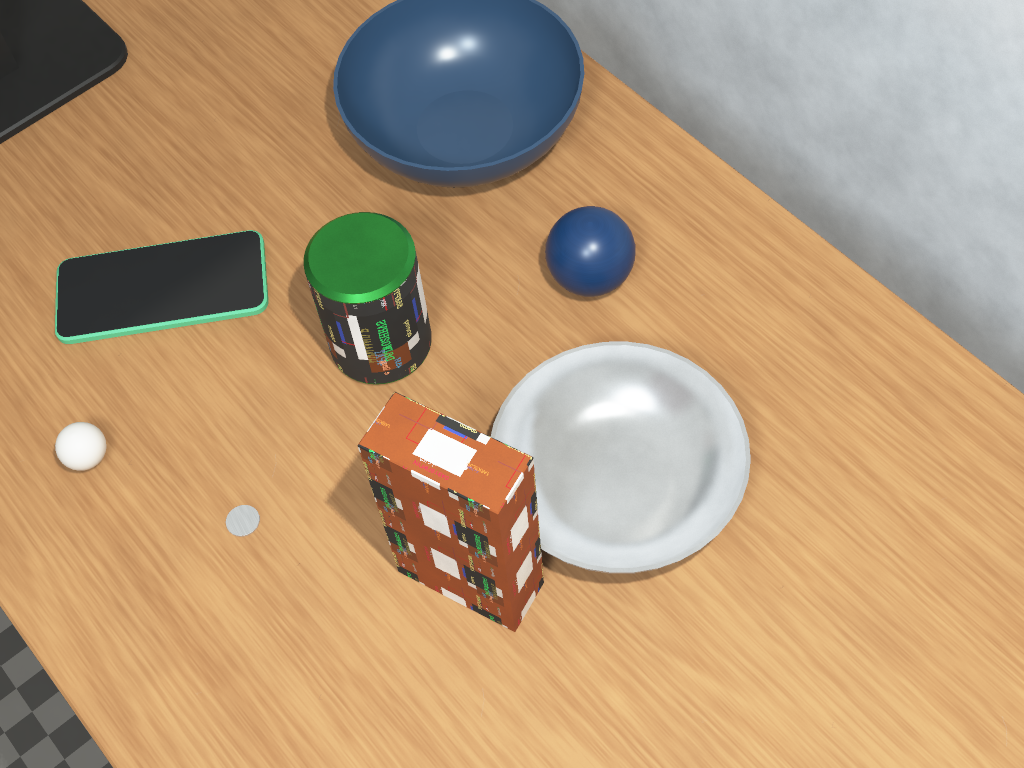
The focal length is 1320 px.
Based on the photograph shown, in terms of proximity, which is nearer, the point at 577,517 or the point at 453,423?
the point at 453,423

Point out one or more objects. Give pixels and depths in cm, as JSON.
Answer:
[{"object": "box", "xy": [456, 509], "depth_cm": 71.3}, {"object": "can", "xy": [369, 296], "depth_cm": 84.6}]

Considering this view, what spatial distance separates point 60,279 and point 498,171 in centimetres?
34.0

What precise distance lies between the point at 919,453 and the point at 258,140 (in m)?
0.565

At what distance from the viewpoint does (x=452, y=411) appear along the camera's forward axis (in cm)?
92.4

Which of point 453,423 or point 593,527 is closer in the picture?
point 453,423

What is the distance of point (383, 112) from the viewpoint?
1052mm

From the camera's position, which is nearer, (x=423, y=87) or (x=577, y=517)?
(x=577, y=517)

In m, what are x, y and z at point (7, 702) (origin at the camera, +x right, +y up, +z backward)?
(-0.633, -0.400, -1.655)

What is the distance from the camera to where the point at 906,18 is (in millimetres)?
1083

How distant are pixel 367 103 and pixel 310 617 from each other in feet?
1.378

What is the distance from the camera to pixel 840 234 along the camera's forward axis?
1.343 m

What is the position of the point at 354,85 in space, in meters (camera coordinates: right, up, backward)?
(-0.124, 0.235, -1.036)

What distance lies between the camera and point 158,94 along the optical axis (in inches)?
43.10

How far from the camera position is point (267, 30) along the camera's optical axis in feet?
3.695

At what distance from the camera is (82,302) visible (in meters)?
0.979

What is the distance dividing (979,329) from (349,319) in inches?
26.72

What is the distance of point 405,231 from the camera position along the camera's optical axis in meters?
0.871
